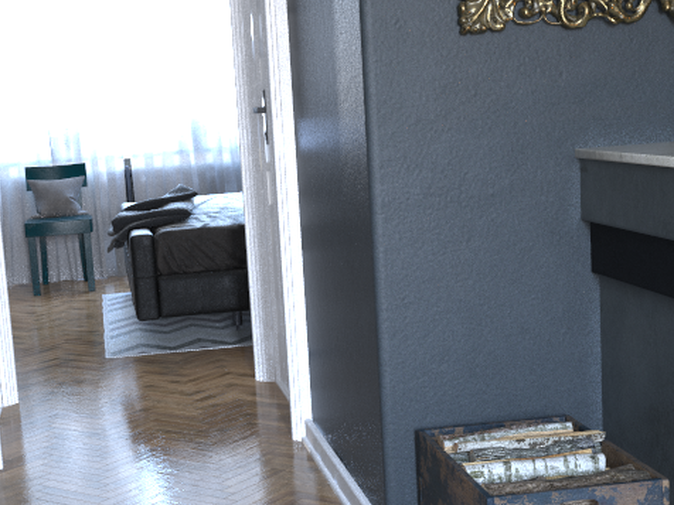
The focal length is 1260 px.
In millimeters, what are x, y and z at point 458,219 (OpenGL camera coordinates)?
(288, 77, -3051)

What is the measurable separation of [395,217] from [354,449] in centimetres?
77

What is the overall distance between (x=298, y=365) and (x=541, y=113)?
4.72 feet

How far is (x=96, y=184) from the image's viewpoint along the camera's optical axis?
8419mm

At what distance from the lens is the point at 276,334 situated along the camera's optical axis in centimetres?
503

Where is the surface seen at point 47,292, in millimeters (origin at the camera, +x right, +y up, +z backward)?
(-1874, -255, -8014)

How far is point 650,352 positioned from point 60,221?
5.53 m

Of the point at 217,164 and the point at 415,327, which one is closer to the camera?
the point at 415,327

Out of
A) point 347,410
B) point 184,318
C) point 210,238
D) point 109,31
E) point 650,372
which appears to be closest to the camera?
point 650,372

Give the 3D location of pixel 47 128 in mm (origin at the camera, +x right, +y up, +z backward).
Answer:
(-1937, 835, -8331)

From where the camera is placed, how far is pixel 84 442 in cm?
431

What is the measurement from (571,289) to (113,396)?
2411mm

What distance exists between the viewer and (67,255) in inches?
334

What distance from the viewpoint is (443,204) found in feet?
9.97

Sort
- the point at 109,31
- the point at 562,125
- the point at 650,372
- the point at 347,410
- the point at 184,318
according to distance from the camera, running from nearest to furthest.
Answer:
the point at 650,372 < the point at 562,125 < the point at 347,410 < the point at 184,318 < the point at 109,31

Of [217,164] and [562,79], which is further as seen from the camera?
[217,164]

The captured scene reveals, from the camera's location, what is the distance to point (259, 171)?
197 inches

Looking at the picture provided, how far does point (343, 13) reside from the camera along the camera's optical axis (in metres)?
3.15

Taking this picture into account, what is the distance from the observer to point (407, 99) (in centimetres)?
299

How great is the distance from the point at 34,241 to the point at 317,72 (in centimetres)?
467

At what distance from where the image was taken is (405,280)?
9.99 feet

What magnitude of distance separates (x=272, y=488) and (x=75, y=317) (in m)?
3.52

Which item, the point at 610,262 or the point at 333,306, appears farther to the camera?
the point at 333,306
